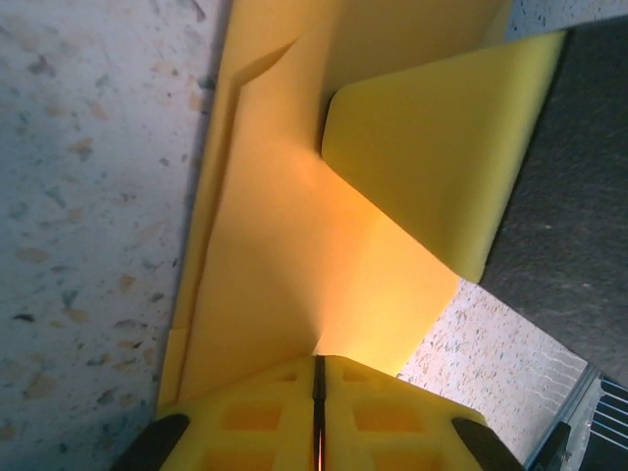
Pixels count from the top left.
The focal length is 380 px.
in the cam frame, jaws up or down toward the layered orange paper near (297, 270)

up

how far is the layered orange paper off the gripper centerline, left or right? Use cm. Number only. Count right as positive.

-0.5

